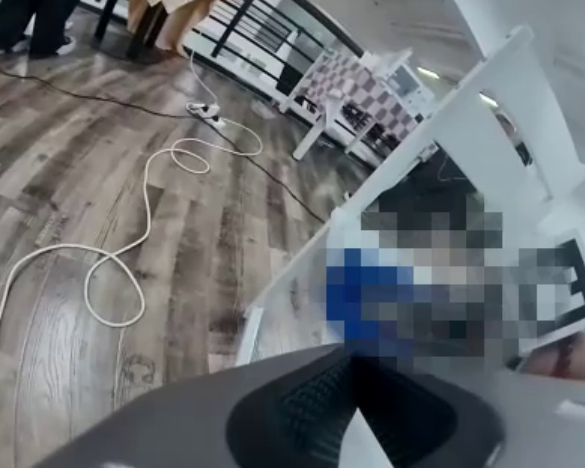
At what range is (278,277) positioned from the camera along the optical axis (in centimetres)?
52.2

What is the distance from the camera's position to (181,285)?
23.29 inches

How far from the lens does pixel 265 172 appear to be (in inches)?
47.04

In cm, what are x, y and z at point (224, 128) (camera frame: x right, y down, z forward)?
(-40.1, -58.6, 124.9)

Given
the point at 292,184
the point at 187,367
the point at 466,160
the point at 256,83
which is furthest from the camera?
the point at 256,83

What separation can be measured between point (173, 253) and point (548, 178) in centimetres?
91.9

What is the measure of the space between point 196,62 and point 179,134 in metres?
1.28

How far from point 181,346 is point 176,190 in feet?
1.69

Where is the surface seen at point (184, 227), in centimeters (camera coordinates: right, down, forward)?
(-33.8, -1.8, 71.3)

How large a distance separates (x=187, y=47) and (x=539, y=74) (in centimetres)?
240.7

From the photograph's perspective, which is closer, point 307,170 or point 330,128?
point 307,170

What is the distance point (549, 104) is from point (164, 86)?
1.66 metres

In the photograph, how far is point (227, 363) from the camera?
0.52 metres

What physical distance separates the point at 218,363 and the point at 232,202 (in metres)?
0.58

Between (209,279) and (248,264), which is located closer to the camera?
(209,279)

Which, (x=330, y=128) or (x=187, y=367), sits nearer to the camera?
(x=187, y=367)

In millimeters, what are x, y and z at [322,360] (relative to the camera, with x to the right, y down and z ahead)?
(10, 52, 87)

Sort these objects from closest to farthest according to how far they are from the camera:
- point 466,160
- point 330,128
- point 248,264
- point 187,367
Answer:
point 466,160 → point 187,367 → point 248,264 → point 330,128

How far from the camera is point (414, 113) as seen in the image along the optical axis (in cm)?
143.6

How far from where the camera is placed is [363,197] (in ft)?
1.16

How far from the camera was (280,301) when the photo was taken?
2.403 ft

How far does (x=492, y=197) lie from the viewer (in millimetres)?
308

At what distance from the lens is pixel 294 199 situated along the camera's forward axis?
46.45 inches
